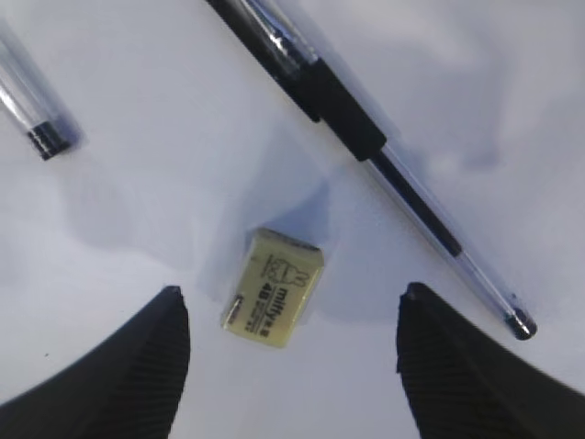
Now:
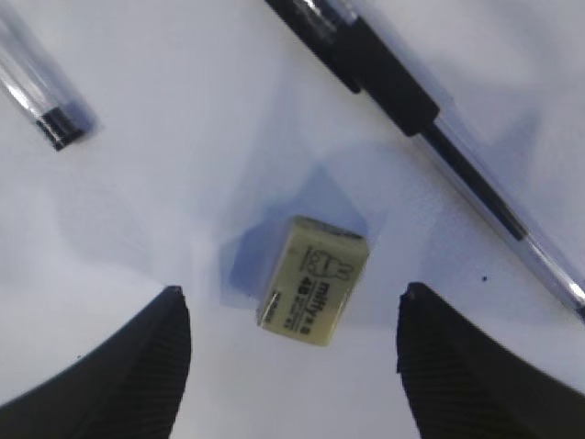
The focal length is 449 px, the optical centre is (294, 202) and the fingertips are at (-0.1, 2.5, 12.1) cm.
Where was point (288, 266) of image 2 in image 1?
[250, 273]
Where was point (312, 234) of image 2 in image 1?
[274, 244]
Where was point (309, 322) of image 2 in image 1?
[268, 325]
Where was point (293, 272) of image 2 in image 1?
[255, 278]
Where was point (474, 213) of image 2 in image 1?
[416, 232]
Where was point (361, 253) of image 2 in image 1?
[317, 262]
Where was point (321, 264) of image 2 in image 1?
[281, 272]
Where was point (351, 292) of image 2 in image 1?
[307, 297]
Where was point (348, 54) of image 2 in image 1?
[310, 89]
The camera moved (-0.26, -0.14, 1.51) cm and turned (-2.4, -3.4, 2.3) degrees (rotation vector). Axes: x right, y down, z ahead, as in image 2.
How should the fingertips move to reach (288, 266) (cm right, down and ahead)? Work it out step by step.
Match in image 1: (250, 273)
Lens distortion: small
Without the rotation = (250, 273) rotated by (2.4, 3.4, -2.3) degrees = (279, 255)
Parallax in y = 255 - 266 = -11 px
Pixels from centre = 255 - 202 = 53 px
Depth = (focal length * move down - pixels from centre * move ahead) / parallax = (449 * (-0.14) - 53 * 1.51) / (-11) = (-62.86 - 80.03) / (-11) = -142.89 / (-11) = 13.0 cm
Right of the camera = (x - centre x) * depth / focal length = (288 - 294) * 13.0 / 449 = -0.2 cm
Down from the camera = (y - centre y) * depth / focal length = (266 - 202) * 13.0 / 449 = 1.9 cm
Offset = (right, down, depth) - fingertips = (-0.2, 1.9, 13.0) - (-0.1, 2.5, 12.1) = (-0.1, -0.6, 0.9) cm
Would the fingertips close on that exact spot? maybe
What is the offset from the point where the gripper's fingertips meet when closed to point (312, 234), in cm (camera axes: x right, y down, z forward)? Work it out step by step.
Match in image 1: (274, 244)
Lens distortion: small, but the parallax is too slight for a reliable depth
Estimated depth ≈ 11.9 cm
Right of the camera = (x - centre x) * depth / focal length = (312 - 294) * 11.9 / 449 = 0.5 cm
Down from the camera = (y - centre y) * depth / focal length = (234 - 202) * 11.9 / 449 = 0.8 cm
Offset = (right, down, depth) - fingertips = (0.5, 0.8, 11.9) - (-0.1, 2.5, 12.1) = (0.6, -1.7, -0.2) cm
Would the fingertips close on that exact spot? maybe
